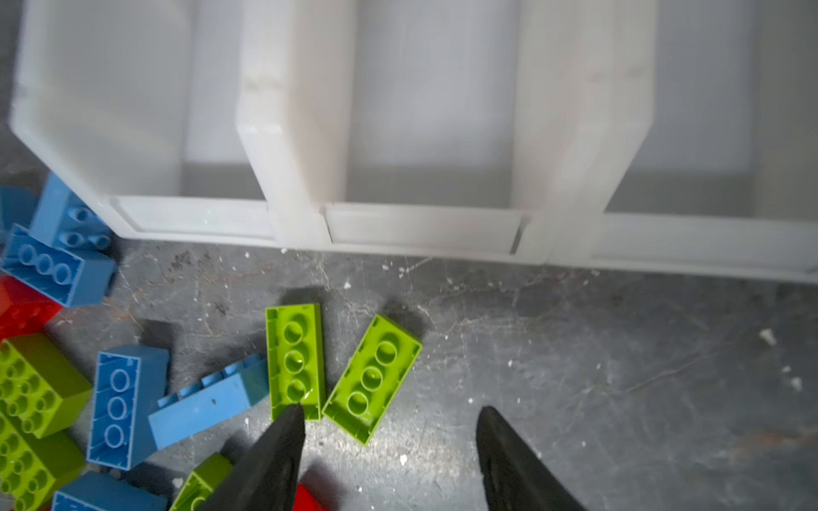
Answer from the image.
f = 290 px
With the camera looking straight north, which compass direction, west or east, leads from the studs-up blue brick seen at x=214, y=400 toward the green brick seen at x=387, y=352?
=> east
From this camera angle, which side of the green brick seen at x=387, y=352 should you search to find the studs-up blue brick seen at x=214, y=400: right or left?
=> left
